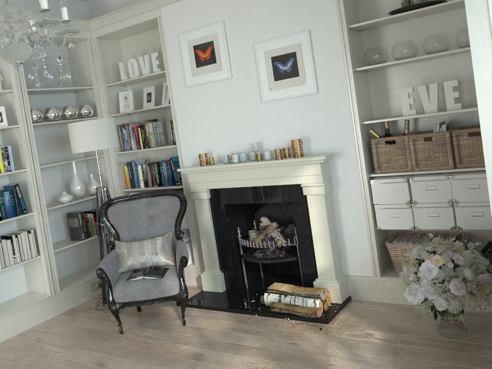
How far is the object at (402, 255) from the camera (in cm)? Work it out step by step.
Endpoints: (399, 233), (400, 272)
Physical size ~ 29.8 cm
Size in pixels = sqrt((400 - 399)**2 + (272 - 233)**2) = 39 px
Focal length ~ 510 px
Depth = focal length * physical size / size in pixels = 510 * 29.8 / 39 = 389.7 cm
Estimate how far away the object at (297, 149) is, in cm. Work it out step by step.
Endpoints: (296, 139), (298, 157)
Physical size ~ 14.7 cm
Size in pixels = sqrt((298 - 296)**2 + (157 - 139)**2) = 18 px
Depth = focal length * physical size / size in pixels = 510 * 14.7 / 18 = 416.5 cm
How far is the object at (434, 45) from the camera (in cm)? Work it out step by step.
Endpoints: (422, 43), (450, 43)
Physical size ~ 19.9 cm
Size in pixels = 450 - 422 = 28 px
Depth = focal length * physical size / size in pixels = 510 * 19.9 / 28 = 362.5 cm
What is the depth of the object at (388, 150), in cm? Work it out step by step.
Endpoints: (371, 152), (410, 152)
Physical size ~ 29.1 cm
Size in pixels = 410 - 371 = 39 px
Depth = focal length * physical size / size in pixels = 510 * 29.1 / 39 = 380.5 cm
